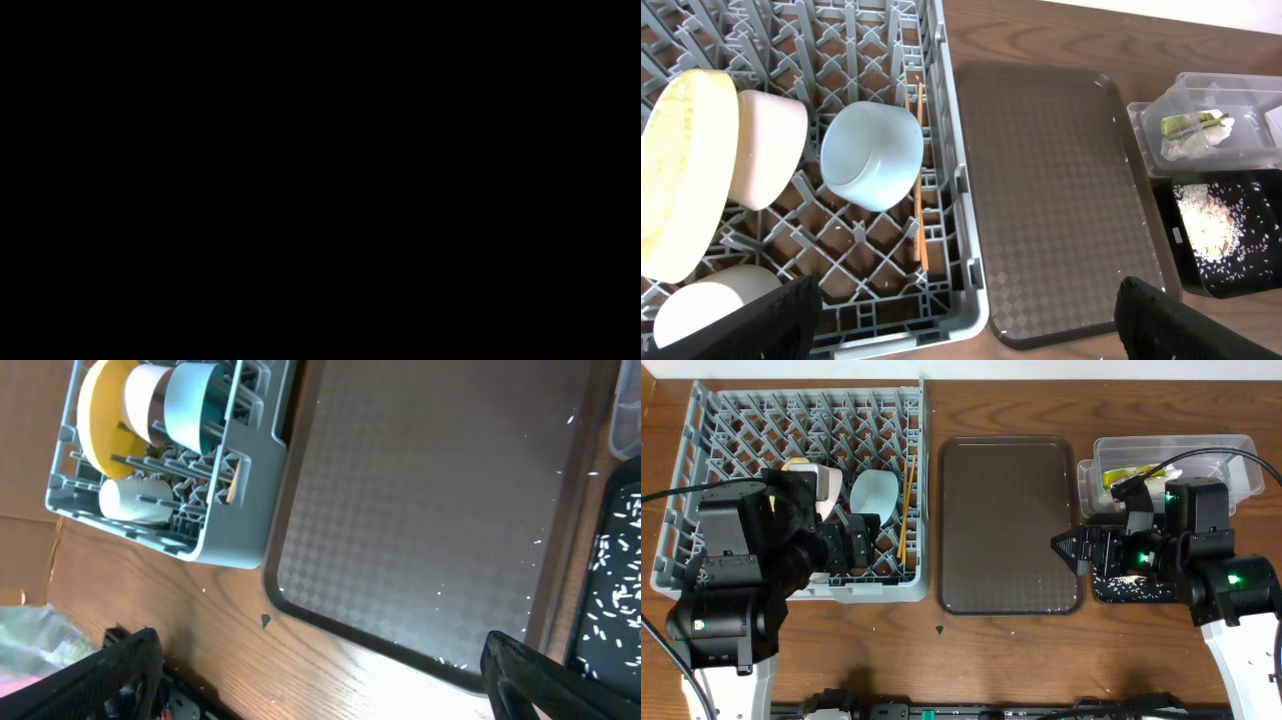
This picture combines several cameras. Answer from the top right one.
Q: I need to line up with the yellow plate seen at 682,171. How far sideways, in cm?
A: left by 19.4cm
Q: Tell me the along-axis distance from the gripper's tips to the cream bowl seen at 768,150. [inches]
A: around 7.6in
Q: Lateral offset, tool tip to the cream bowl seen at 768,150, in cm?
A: left by 17.0cm
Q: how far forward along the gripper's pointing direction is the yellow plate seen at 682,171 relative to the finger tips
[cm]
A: around 13.1cm
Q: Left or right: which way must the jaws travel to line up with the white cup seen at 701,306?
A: left
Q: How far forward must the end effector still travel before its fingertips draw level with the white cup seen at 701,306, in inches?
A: around 4.1in
